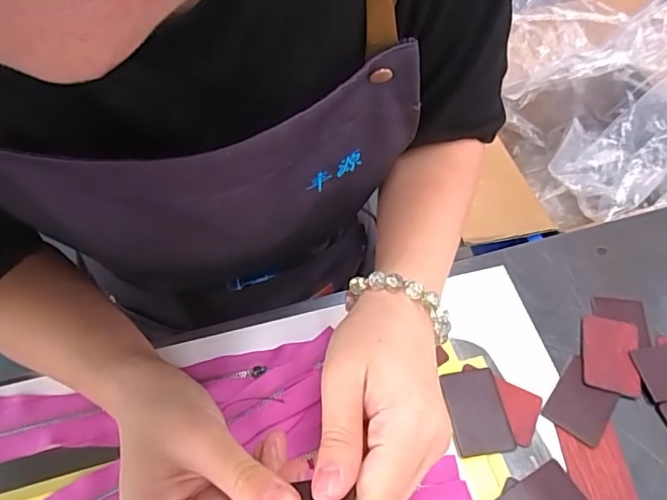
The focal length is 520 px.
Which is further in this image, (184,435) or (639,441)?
(639,441)

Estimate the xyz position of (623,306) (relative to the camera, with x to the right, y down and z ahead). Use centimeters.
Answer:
(20.5, 4.0, 36.6)

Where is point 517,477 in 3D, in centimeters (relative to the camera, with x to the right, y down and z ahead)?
(10.9, 13.5, 30.7)

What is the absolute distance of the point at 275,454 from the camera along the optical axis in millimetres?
240

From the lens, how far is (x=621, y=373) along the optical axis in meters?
0.335

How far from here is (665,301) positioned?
0.366 metres

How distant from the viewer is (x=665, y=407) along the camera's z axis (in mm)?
325

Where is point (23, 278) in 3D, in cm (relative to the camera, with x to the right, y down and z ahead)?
(-19.7, 1.8, 32.5)

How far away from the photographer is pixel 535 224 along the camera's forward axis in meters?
0.609

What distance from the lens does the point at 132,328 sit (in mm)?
324

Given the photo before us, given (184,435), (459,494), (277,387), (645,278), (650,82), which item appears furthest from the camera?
(650,82)

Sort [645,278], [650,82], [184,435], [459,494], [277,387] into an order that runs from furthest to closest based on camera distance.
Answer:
[650,82], [645,278], [277,387], [459,494], [184,435]

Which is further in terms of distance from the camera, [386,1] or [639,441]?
[639,441]

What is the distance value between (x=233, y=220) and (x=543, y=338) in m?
0.223

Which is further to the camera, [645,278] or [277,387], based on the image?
[645,278]

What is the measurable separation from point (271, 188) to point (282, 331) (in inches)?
4.82

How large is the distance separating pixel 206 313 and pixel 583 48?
65.4 centimetres

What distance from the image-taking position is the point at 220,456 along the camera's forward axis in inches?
8.82

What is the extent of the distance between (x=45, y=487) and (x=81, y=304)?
0.110 m

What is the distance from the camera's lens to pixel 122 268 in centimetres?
34.8

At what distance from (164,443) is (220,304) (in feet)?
0.693

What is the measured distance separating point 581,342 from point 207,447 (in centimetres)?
25.7

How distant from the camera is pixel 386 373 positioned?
0.232 metres
